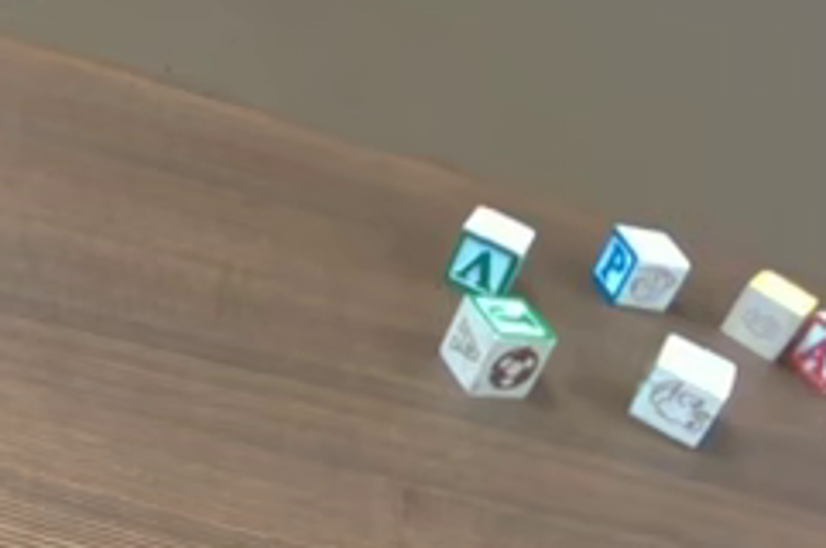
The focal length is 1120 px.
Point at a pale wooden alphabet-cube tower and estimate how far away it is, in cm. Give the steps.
Pixel: (498, 340)
Edges: (474, 395), (519, 299)
Apparent span = sqrt((519 - 474)**2 + (395 - 299)**2) = 106 px
Real span ~ 4.3 cm
Depth = focal length * real span / apparent span = 1120 * 4.3 / 106 = 45.4 cm
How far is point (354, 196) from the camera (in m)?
0.568
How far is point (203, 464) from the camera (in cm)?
36.3
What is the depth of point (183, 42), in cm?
60.6
